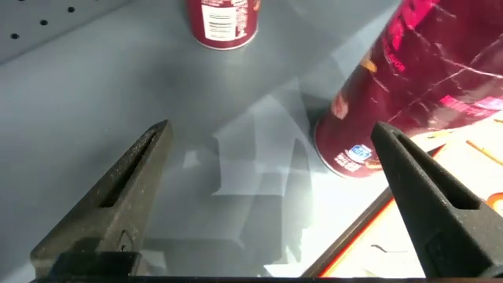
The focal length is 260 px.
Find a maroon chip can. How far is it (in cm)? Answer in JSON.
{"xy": [423, 86], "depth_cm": 8.5}
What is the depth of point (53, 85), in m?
0.17
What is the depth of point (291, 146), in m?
0.18
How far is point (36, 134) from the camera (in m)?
0.16
